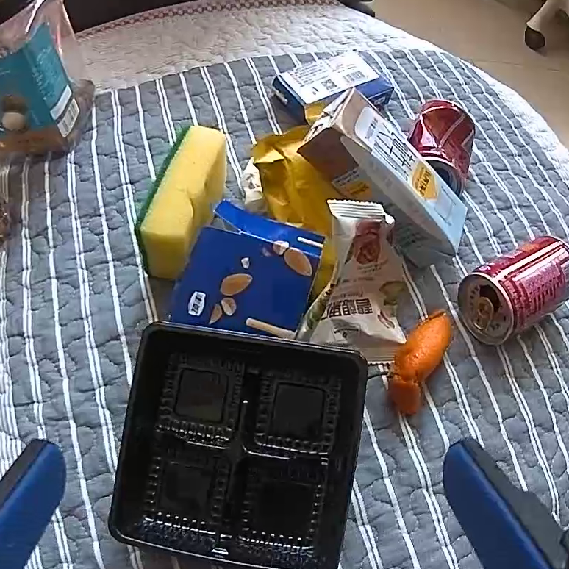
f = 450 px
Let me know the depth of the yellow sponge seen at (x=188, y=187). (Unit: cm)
25.3 cm.

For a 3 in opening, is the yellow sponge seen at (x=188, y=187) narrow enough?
Yes.

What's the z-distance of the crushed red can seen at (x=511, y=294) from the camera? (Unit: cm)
23.8 cm.

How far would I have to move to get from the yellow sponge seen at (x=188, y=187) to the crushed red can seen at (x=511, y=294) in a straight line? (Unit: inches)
7.9 in.

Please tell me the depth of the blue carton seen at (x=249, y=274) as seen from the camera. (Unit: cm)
25.1 cm.

